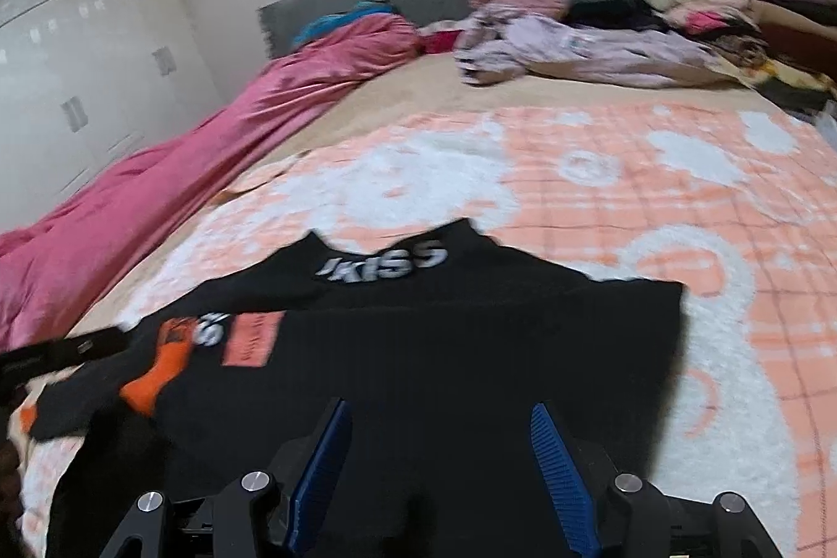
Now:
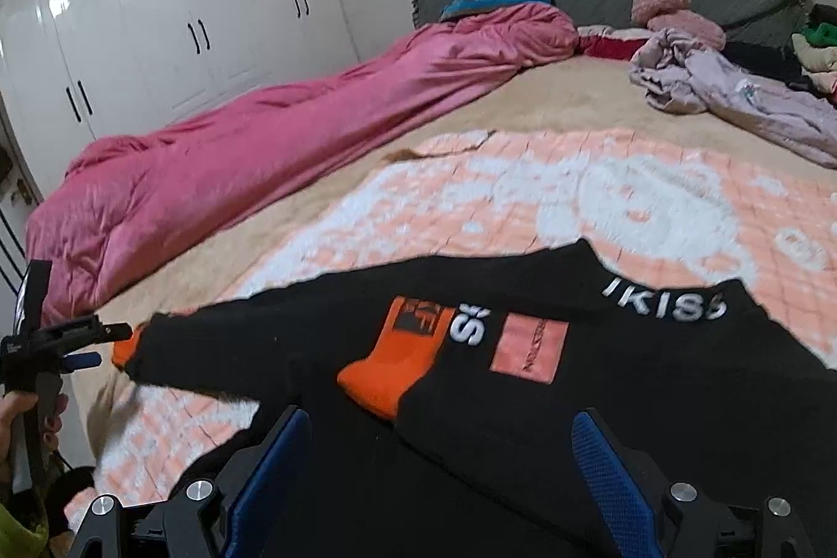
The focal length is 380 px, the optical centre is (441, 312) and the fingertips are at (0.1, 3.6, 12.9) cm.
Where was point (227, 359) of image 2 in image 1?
[82, 403]
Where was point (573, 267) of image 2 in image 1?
[299, 258]
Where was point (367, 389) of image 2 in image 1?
[139, 397]
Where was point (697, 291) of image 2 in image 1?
[401, 247]
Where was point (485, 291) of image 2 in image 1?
[230, 299]
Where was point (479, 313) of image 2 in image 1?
[218, 318]
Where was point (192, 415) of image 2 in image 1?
[66, 454]
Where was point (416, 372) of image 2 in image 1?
[167, 375]
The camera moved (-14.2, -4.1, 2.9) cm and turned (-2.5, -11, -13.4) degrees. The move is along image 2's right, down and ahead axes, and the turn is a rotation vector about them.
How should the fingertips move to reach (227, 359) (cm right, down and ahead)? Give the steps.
In image 1: (82, 403)
Lens distortion: too large to triangulate
Depth: about 28.8 cm
Right of the camera: about -18.6 cm
Down from the camera: about 4.1 cm
Offset = (right, down, depth) - fingertips = (-18.6, 4.1, 28.8) - (0.1, 3.6, 12.9) = (-18.7, 0.5, 15.9) cm
Between the fingers? no
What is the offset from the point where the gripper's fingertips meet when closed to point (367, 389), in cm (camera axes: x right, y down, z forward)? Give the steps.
In image 1: (139, 397)
Lens distortion: too large to triangulate
Depth: about 22.4 cm
Right of the camera: about -4.5 cm
Down from the camera: about 4.7 cm
Offset = (right, down, depth) - fingertips = (-4.5, 4.7, 22.4) - (0.1, 3.6, 12.9) = (-4.6, 1.1, 9.5) cm
Between the fingers? no
